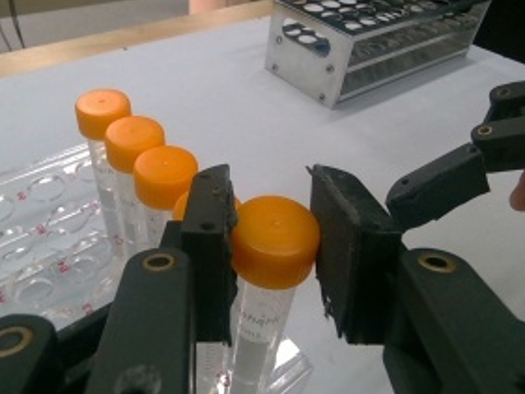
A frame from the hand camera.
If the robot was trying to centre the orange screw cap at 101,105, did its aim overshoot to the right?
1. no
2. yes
2.
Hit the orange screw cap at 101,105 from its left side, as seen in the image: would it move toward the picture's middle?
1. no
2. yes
2.
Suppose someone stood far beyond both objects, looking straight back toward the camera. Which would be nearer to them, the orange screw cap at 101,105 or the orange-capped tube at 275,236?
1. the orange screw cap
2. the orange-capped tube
1.
